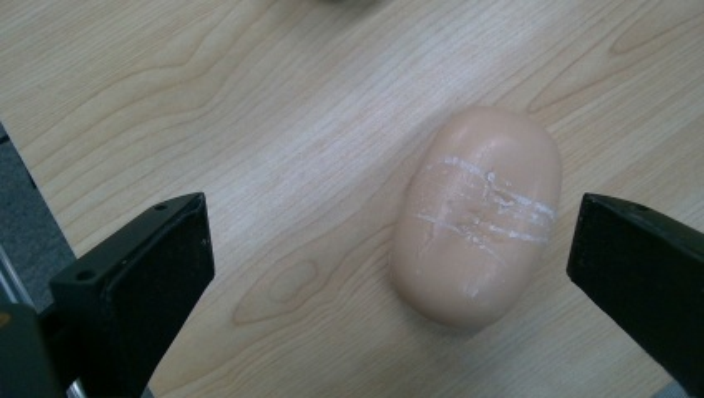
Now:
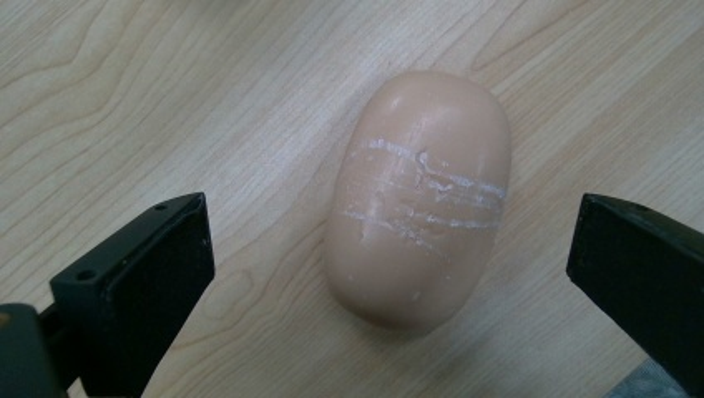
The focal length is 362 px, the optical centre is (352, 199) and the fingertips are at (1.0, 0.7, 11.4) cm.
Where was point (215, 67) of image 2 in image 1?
[307, 83]
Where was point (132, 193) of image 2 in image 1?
[219, 180]
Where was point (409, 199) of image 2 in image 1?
[475, 209]
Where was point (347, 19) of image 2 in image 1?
[425, 57]
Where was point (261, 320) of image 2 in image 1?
[321, 307]
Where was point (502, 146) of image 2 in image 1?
[555, 175]
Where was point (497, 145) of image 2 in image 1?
[551, 173]
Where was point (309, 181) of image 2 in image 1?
[378, 189]
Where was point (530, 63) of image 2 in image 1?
[577, 112]
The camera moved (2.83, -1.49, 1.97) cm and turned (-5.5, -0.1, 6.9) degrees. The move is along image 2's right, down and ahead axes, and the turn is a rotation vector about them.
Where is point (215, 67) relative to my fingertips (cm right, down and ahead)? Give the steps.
In image 1: (307, 83)
Lens distortion: small
With the camera's turn undone = (307, 83) rotated by (5.5, 0.1, -6.9) degrees = (290, 50)
Parallax in x = 290 - 215 = 75 px
Pixels from centre = 290 - 352 = -62 px
Depth = (focal length * move right - pixels from centre * move ahead) / parallax = (362 * 2.83 - (-62) * 1.97) / 75 = (1024.46 - (-122.14)) / 75 = 1146.6 / 75 = 15.3 cm
Right of the camera = (x - centre x) * depth / focal length = (215 - 352) * 15.3 / 362 = -5.8 cm
Down from the camera = (y - centre y) * depth / focal length = (67 - 199) * 15.3 / 362 = -5.6 cm
Offset = (right, down, depth) - fingertips = (-5.8, -5.6, 15.3) - (1.0, 0.7, 11.4) = (-6.8, -6.3, 3.9) cm
Between the fingers? no
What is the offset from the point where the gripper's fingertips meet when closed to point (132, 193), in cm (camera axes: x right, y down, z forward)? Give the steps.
In image 1: (219, 180)
Lens distortion: small
With the camera's turn undone = (219, 180) rotated by (5.5, 0.1, -6.9) degrees = (215, 161)
Parallax in x = 215 - 132 = 83 px
Pixels from centre = 215 - 352 = -137 px
Depth = (focal length * move right - pixels from centre * move ahead) / parallax = (362 * 2.83 - (-137) * 1.97) / 83 = (1024.46 - (-269.89)) / 83 = 1294.35 / 83 = 15.6 cm
Right of the camera = (x - centre x) * depth / focal length = (132 - 352) * 15.6 / 362 = -9.5 cm
Down from the camera = (y - centre y) * depth / focal length = (193 - 199) * 15.6 / 362 = -0.3 cm
Offset = (right, down, depth) - fingertips = (-9.5, -0.3, 15.6) - (1.0, 0.7, 11.4) = (-10.5, -1.0, 4.2) cm
Between the fingers? no
